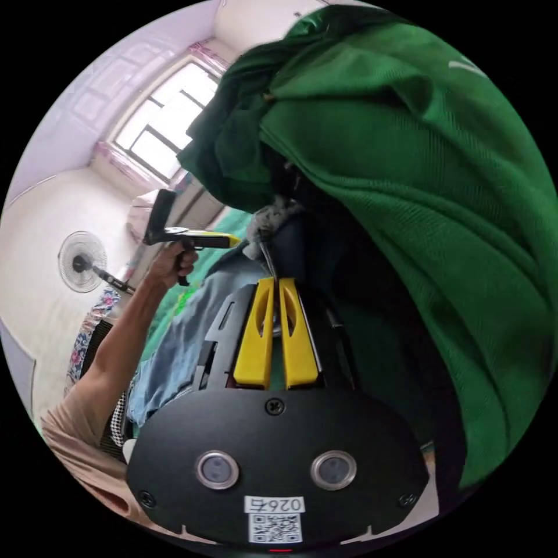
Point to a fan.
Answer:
(82,261)

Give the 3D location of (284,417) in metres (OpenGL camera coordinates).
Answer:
(0.001, -0.042, -0.042)

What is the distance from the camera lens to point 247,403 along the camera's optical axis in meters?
0.045

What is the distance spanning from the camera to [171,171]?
2438mm

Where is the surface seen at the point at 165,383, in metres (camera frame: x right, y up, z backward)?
(-0.321, -0.275, -0.336)

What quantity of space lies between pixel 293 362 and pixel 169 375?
46.9cm

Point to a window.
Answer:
(166, 128)

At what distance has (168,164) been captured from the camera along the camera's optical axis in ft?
7.588

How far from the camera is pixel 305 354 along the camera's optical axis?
69 mm

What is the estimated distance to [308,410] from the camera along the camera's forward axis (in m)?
0.043

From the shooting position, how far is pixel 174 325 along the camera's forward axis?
41.8 centimetres

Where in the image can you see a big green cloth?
(418, 192)

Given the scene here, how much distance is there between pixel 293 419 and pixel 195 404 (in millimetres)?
34

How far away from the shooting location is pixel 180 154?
0.194 m

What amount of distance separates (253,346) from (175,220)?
161.4cm

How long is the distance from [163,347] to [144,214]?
253.0cm

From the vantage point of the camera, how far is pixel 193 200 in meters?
1.197
